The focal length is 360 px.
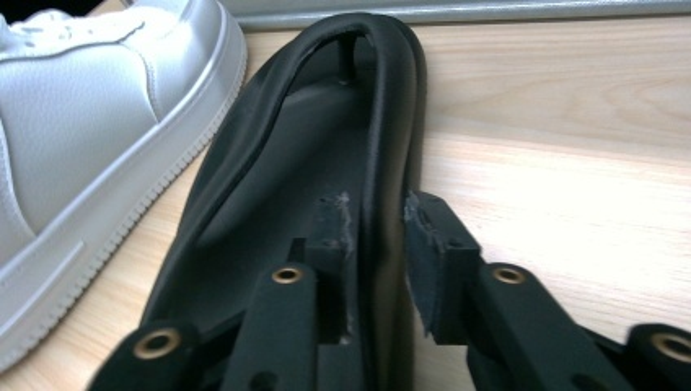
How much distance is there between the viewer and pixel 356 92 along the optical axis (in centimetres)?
20.5

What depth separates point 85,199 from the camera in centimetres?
17.3

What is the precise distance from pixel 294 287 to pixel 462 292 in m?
0.035

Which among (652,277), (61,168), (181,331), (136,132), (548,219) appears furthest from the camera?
(136,132)

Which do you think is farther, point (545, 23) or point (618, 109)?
point (545, 23)

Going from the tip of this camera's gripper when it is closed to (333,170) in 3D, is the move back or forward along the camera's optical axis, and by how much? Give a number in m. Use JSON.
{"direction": "forward", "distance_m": 0.066}

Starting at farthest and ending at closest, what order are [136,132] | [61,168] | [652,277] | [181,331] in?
1. [136,132]
2. [61,168]
3. [652,277]
4. [181,331]

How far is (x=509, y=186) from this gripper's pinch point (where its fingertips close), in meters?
0.074

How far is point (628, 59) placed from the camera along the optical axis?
0.173 m

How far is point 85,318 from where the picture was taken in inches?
6.86

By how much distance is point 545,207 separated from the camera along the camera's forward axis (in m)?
0.142

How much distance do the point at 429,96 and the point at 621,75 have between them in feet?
0.297

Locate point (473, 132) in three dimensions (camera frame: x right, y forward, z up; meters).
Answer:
(0.063, 0.174, 0.031)

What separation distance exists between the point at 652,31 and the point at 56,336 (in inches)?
13.19

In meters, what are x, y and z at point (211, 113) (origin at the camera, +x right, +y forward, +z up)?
(-0.085, 0.226, 0.052)

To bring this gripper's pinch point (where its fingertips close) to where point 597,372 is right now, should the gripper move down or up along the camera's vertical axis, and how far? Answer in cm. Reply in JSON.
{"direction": "down", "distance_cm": 1.7}

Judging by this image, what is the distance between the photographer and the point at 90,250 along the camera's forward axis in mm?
180

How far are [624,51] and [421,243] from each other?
175 mm

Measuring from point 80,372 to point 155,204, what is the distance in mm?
90

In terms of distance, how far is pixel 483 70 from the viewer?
7.74 inches

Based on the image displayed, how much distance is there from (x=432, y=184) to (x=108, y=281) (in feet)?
0.568

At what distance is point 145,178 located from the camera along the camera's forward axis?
0.199m

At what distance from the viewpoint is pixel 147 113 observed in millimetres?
194

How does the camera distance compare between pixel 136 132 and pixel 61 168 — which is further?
pixel 136 132

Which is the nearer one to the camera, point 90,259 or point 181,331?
point 181,331

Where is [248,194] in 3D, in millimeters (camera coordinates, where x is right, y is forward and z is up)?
(-49, 181, 0)

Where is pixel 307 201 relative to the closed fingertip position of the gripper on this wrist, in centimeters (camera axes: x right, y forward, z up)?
(-2.7, 5.8, 0.4)
